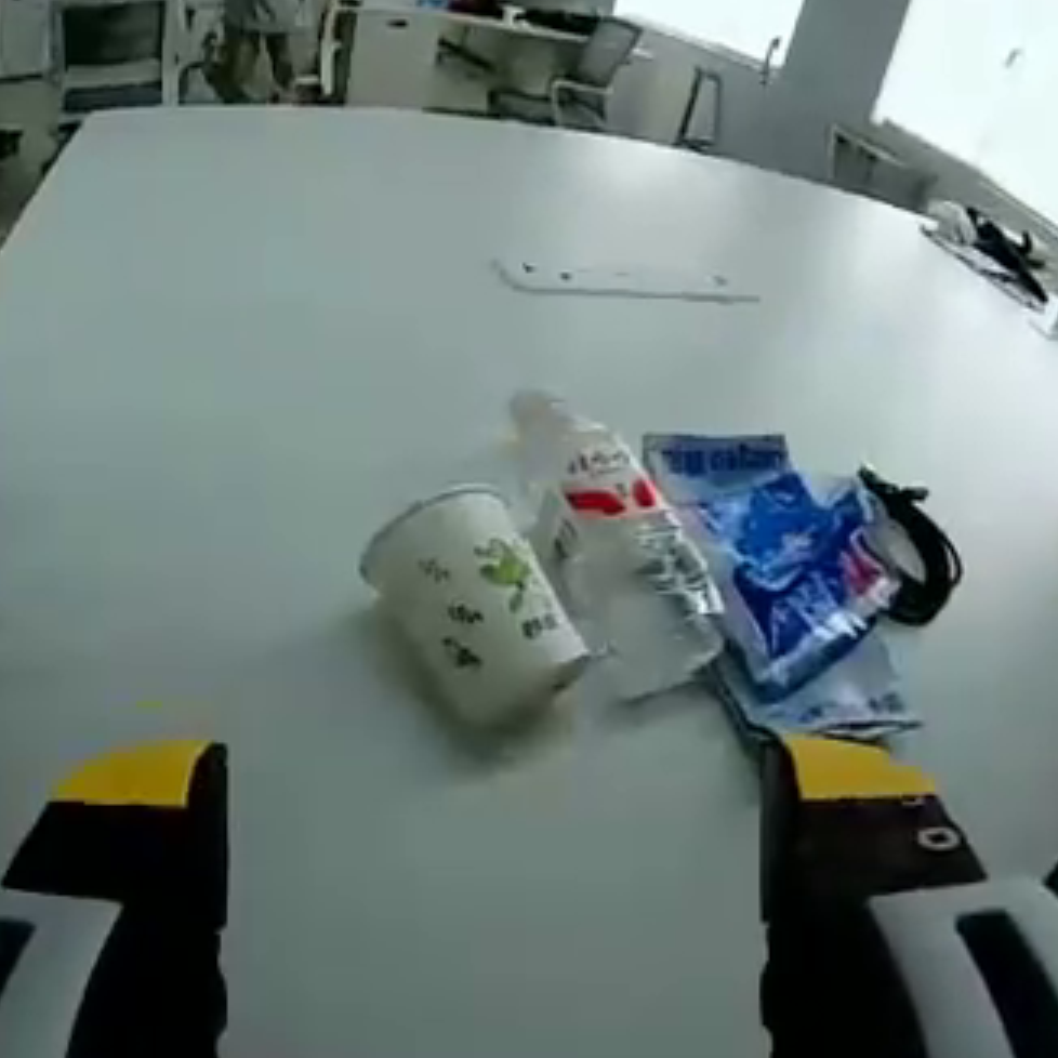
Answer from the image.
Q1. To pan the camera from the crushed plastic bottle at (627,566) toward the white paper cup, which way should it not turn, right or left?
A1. right

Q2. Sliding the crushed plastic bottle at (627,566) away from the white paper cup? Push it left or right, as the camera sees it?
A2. right

